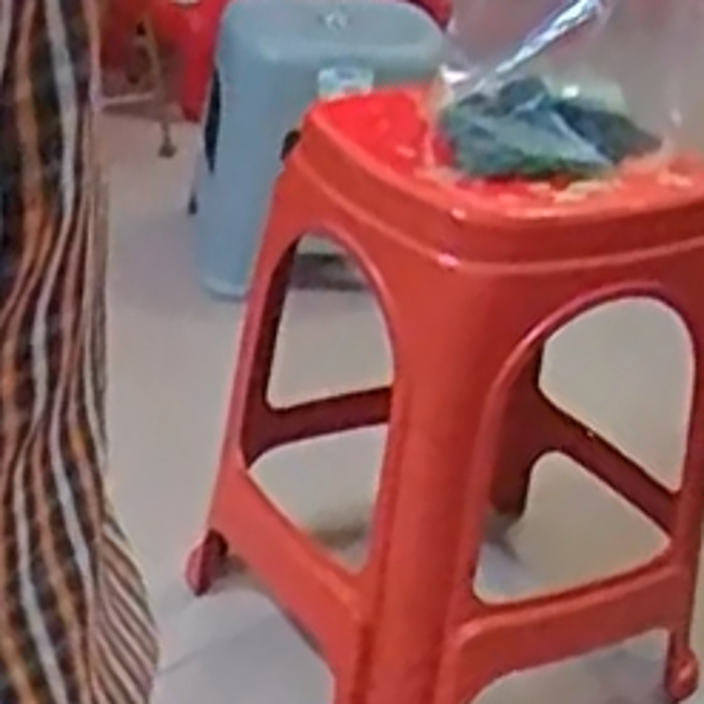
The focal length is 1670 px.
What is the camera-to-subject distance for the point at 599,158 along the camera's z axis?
1.137 m

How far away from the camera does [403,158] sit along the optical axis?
114.2cm

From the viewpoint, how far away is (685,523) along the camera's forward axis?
4.151 ft

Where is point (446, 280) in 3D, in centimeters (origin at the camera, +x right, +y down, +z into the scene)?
(6.0, -4.5, 107.2)

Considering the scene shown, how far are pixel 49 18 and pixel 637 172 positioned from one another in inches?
36.43

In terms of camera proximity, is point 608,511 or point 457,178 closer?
point 457,178

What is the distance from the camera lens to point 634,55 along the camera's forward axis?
1213mm

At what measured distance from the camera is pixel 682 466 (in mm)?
1231

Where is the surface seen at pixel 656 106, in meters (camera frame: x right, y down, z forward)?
(0.216, -0.173, 1.192)

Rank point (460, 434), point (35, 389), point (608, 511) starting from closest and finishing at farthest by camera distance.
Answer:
1. point (35, 389)
2. point (460, 434)
3. point (608, 511)

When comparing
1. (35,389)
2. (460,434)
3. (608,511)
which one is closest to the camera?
(35,389)

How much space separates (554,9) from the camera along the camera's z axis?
1.134 meters

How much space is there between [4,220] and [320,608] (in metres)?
0.960

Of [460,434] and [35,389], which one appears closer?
[35,389]

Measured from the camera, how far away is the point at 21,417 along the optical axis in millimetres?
280

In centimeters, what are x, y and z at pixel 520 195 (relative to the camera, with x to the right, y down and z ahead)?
(10.8, -10.0, 108.0)

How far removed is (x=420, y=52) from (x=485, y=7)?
61.1cm

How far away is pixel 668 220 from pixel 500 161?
119 mm

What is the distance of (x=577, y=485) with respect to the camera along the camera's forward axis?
141.0cm

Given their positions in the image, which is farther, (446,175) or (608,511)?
(608,511)

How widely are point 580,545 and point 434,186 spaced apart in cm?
43.1

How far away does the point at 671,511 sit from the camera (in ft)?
4.205

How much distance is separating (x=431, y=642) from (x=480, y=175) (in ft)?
1.029
